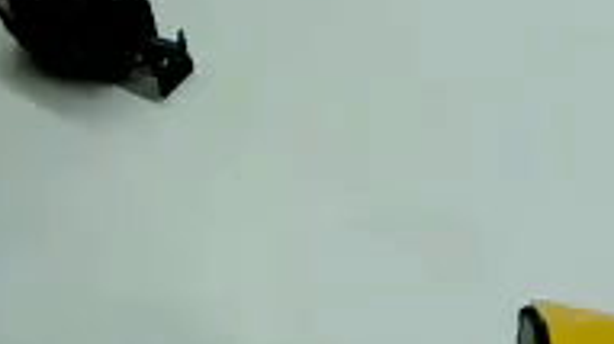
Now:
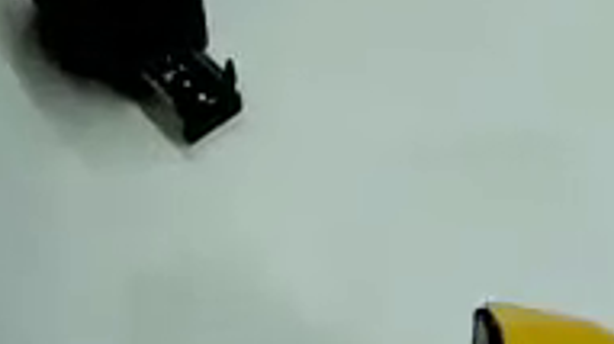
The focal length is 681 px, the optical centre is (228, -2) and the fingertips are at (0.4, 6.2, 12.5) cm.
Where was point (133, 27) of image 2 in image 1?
[103, 34]
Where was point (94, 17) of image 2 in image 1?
[73, 33]
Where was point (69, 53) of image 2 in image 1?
[56, 65]
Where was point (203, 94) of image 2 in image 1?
[166, 60]
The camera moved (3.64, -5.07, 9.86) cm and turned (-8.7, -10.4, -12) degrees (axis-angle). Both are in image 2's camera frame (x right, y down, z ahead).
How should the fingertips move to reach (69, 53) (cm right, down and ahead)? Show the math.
Match in image 1: (56, 65)
Lens distortion: small
Without the rotation = (56, 65) rotated by (8.7, 10.4, 12) degrees = (183, -62)
Shift in y = -62 - 53 = -115 px
Pixels from centre = -62 - (-2) = -60 px
Depth = (focal length × move down - pixels from centre × move ahead) / shift = (681 × (-5.07) - (-60) × 9.86) / (-115) = (-3452.67 - (-591.6)) / (-115) = -2861.07 / (-115) = 24.9 cm
Right of the camera = (x - centre x) × depth / focal length = (69 - 228) × 24.9 / 681 = -5.8 cm
Down from the camera = (y - centre y) × depth / focal length = (53 - (-2)) × 24.9 / 681 = 2.0 cm
From the fingertips = (right, down, depth) - fingertips = (-5.8, 2.0, 24.9) - (0.4, 6.2, 12.5) = (-6.2, -4.2, 12.4) cm
Between the fingers? no
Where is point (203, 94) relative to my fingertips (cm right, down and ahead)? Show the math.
Match in image 1: (166, 60)
Lens distortion: small
Without the rotation = (166, 60) rotated by (8.7, 10.4, 12) degrees = (289, -44)
Shift in y = -44 - 94 = -138 px
Pixels from centre = -44 - (-2) = -42 px
Depth = (focal length × move down - pixels from centre × move ahead) / shift = (681 × (-5.07) - (-42) × 9.86) / (-138) = (-3452.67 - (-414.12)) / (-138) = -3038.55 / (-138) = 22.0 cm
Right of the camera = (x - centre x) × depth / focal length = (203 - 228) × 22.0 / 681 = -0.8 cm
Down from the camera = (y - centre y) × depth / focal length = (94 - (-2)) × 22.0 / 681 = 3.1 cm
From the fingertips = (right, down, depth) - fingertips = (-0.8, 3.1, 22.0) - (0.4, 6.2, 12.5) = (-1.2, -3.1, 9.5) cm
Between the fingers? no
